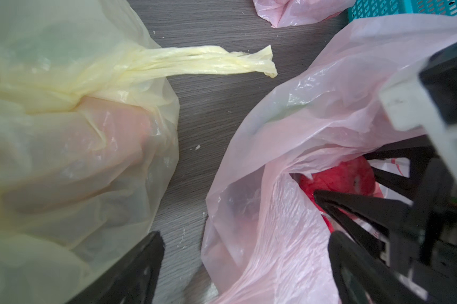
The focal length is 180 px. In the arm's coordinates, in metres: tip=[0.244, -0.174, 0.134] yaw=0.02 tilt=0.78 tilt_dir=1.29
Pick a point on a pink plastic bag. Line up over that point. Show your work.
Pink plastic bag: at (288, 7)
Going straight down, the gripper lands at: (212, 218)
Gap right in the image ≈ 0.097 m
Gap up in the image ≈ 0.276 m
Image right, in the arm's axes = (cos(yaw), sin(yaw)) = (cos(0.02), sin(0.02)) = (1.000, 0.020)
Image up, in the arm's axes = (-sin(yaw), cos(yaw)) = (-0.020, 1.000)
Move = gap right * image right + gap up * image up = 0.097 * (1.000, 0.020) + 0.276 * (-0.020, 1.000) = (0.091, 0.278) m
Goal = tip + move = (0.244, -0.174) + (0.091, 0.278) = (0.335, 0.104) m
Length of the move = sqrt(0.091^2 + 0.278^2) = 0.293 m
Lined up before the move (within 0.02 m)? 0.293 >= 0.02, so no
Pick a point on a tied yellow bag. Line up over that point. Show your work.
Tied yellow bag: at (81, 106)
Going straight down, the gripper lands at: (212, 218)
Gap right in the image ≈ -0.099 m
Gap up in the image ≈ 0.076 m
Image right, in the arm's axes = (cos(yaw), sin(yaw)) = (cos(0.02), sin(0.02)) = (1.000, 0.020)
Image up, in the arm's axes = (-sin(yaw), cos(yaw)) = (-0.020, 1.000)
Move = gap right * image right + gap up * image up = -0.099 * (1.000, 0.020) + 0.076 * (-0.020, 1.000) = (-0.101, 0.074) m
Goal = tip + move = (0.244, -0.174) + (-0.101, 0.074) = (0.143, -0.100) m
Length of the move = sqrt((-0.101)^2 + 0.074^2) = 0.125 m
Lined up before the move (within 0.02 m)? 0.125 >= 0.02, so no
